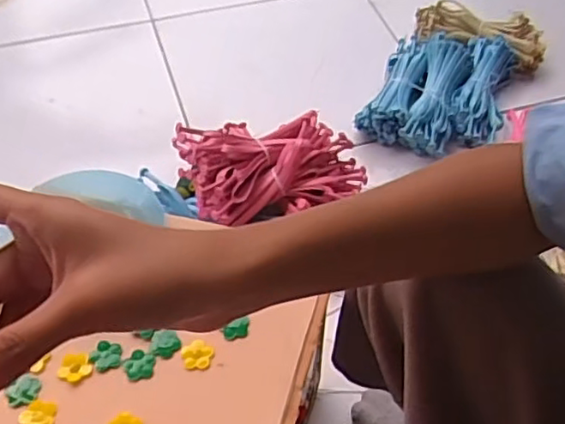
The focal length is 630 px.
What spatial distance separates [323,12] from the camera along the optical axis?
1121 mm

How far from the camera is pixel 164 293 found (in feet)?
0.807

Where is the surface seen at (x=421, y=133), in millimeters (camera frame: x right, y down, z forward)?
(196, -111, 876)

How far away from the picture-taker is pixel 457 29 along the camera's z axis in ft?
3.320

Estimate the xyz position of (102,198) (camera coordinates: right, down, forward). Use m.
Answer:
(-0.155, -0.011, 0.557)

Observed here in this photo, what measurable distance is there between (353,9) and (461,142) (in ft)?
1.236

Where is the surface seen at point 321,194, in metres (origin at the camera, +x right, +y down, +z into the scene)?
(0.050, -0.023, 0.810)

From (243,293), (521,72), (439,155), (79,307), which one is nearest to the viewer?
(79,307)

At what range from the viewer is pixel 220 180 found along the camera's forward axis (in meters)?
0.778

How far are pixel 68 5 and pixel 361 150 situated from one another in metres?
0.749

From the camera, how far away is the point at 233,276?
0.840ft

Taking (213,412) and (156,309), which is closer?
(156,309)

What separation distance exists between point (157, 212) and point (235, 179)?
0.761 feet

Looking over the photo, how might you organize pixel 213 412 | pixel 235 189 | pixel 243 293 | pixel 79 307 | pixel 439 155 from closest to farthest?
pixel 79 307, pixel 243 293, pixel 213 412, pixel 235 189, pixel 439 155

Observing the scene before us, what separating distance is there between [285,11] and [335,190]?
17.31 inches

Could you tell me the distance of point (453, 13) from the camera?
101.9cm

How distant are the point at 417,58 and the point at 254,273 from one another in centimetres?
77.9

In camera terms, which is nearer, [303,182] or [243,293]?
[243,293]

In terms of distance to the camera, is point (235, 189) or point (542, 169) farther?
point (235, 189)

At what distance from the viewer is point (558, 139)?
0.322 metres

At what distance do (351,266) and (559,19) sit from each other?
4.099ft

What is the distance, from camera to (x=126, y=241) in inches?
9.84

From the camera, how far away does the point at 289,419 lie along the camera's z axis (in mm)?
447
